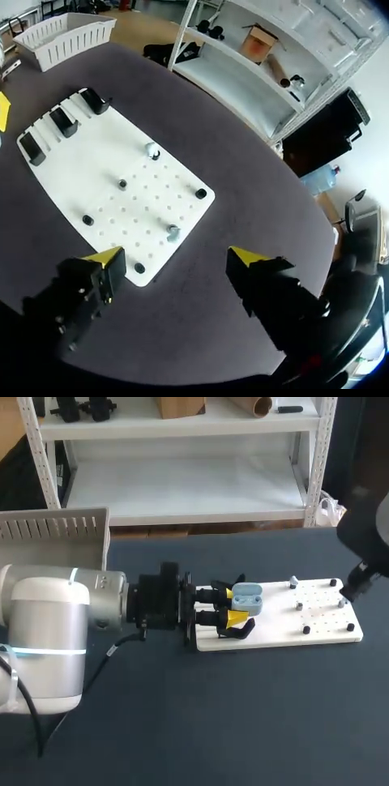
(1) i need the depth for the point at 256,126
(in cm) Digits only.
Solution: 127.5
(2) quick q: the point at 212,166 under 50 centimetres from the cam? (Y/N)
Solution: Y
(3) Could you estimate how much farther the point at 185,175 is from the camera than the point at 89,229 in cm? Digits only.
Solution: 6.3
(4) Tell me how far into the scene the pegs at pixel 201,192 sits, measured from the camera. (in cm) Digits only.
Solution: 22.9
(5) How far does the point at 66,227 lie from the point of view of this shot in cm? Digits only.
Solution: 16.5
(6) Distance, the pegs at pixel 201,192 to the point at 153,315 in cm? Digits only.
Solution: 17.4
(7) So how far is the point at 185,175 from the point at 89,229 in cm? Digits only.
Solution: 14.4
